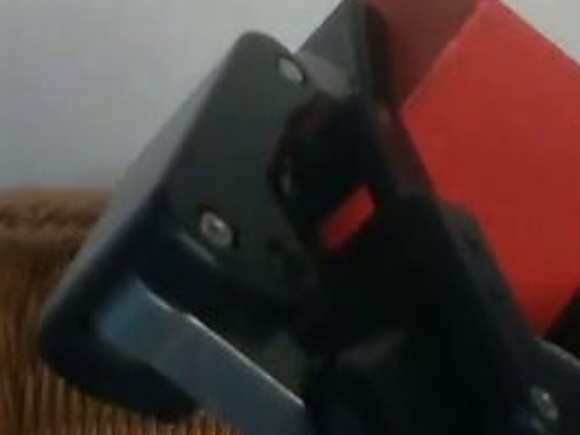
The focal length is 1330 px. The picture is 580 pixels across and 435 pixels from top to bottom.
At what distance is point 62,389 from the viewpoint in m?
0.47

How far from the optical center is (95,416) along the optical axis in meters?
0.47

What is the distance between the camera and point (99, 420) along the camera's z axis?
475mm

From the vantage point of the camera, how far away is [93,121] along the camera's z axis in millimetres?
455

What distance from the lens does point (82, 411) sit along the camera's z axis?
0.47m

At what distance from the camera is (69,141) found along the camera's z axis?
456 millimetres

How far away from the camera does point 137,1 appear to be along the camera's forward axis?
1.465ft

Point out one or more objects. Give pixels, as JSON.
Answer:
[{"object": "cube", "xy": [528, 152]}]

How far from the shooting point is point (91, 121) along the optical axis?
455mm
